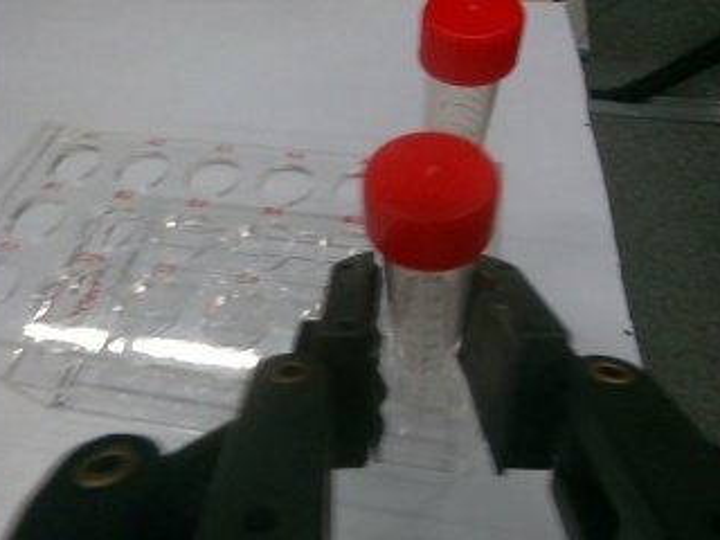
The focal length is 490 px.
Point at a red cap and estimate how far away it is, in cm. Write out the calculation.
Location: (430, 178)
Edge pixels: (432, 133), (432, 271)
Size in pixels = 271 - 133 = 138 px
Actual size: about 1.9 cm
Depth = focal length * actual size / size in pixels = 490 * 1.9 / 138 = 6.7 cm
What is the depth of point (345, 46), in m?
0.313
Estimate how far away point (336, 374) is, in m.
0.076
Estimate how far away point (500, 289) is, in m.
0.087
